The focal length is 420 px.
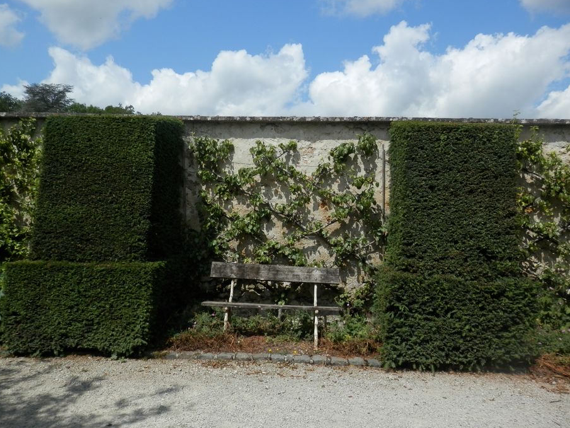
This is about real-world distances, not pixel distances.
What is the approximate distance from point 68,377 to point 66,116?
3163 mm

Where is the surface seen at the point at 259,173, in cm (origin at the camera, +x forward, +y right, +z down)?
(622, -38, -60)

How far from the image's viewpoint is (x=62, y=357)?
16.0 feet

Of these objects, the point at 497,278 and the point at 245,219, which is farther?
the point at 245,219

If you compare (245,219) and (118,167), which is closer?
(118,167)

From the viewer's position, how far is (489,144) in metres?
5.09

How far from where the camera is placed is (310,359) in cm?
492

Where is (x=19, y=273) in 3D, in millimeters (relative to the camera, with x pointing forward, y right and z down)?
(4893, -3086, 696)

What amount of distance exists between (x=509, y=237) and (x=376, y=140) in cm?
225

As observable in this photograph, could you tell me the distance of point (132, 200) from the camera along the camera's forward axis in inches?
202

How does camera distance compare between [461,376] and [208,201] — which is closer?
[461,376]

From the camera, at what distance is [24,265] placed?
4.91 m

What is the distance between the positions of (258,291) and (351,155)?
95.9 inches

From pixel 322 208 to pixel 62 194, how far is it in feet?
11.4

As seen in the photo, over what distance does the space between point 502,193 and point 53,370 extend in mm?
5439

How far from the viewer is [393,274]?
4.82 m

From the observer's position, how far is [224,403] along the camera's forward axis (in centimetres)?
387

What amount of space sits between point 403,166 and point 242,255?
266 centimetres

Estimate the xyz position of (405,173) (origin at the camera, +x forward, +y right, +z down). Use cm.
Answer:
(510, 146, -50)

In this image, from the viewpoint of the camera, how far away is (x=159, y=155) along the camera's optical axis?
17.7ft

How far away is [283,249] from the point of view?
20.0 feet
